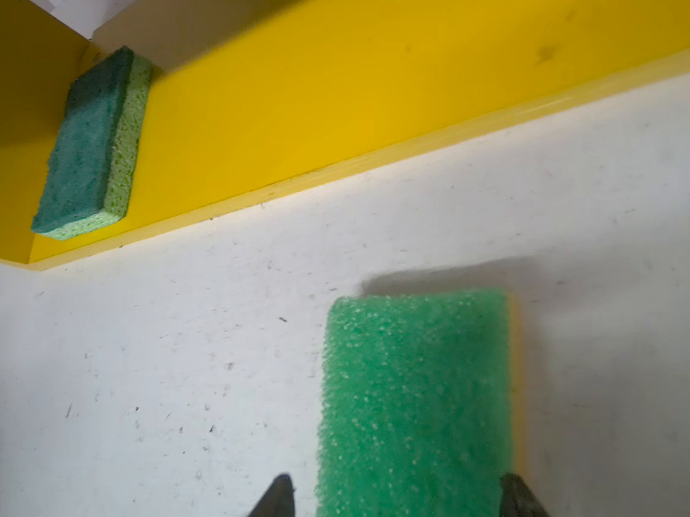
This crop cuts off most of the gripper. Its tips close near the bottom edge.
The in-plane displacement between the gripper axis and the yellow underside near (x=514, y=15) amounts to 5 cm to the right and 10 cm up.
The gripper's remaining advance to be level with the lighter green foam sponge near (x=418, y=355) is 5 cm.
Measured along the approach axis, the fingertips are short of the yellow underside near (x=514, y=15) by 12 cm.
